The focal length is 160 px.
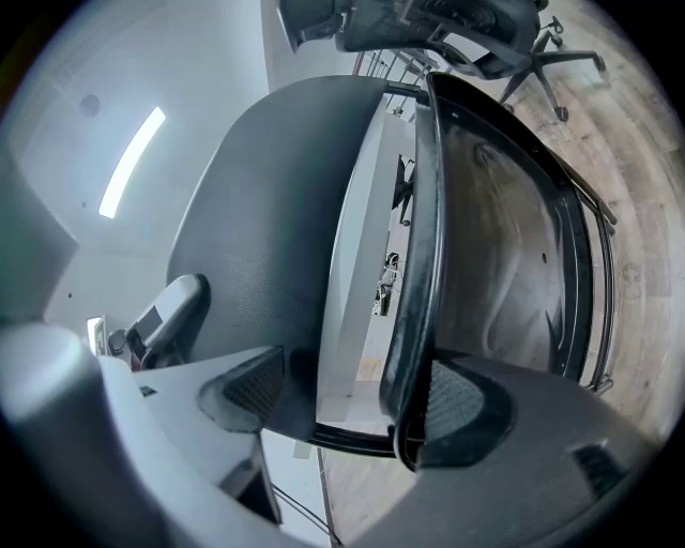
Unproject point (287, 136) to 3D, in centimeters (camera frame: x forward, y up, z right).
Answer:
(12.4, 12.8, -5.4)

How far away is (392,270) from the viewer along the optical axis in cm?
154.2

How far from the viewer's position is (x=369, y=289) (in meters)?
0.20

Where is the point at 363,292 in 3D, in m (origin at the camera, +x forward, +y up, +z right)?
(0.189, -0.027, 0.023)

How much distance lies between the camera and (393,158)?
0.692ft

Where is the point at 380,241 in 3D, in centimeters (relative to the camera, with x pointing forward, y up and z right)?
(20.3, 3.7, 4.7)

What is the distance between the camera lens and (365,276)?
0.618 feet

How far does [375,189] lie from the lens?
0.18 meters

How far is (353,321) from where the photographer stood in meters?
0.18

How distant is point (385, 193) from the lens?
7.99 inches

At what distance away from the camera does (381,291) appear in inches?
61.66

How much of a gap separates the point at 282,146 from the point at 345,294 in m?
0.16

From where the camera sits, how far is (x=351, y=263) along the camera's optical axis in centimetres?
17.3
